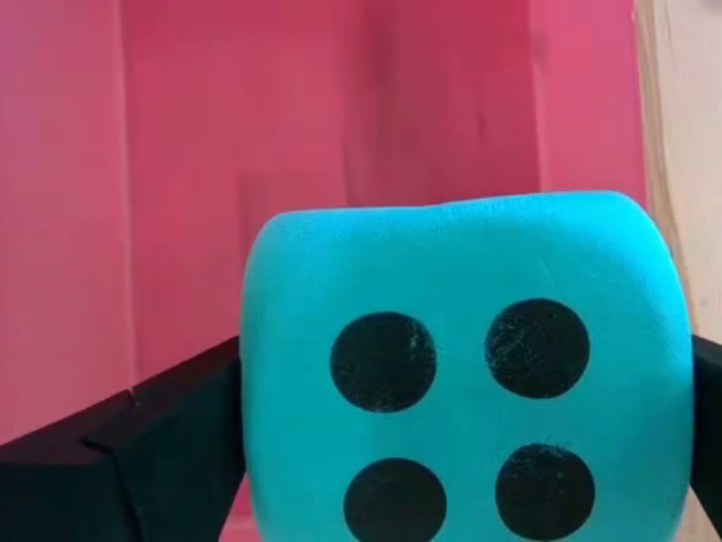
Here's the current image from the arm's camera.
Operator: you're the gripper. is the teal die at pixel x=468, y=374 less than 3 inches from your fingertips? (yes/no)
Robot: yes
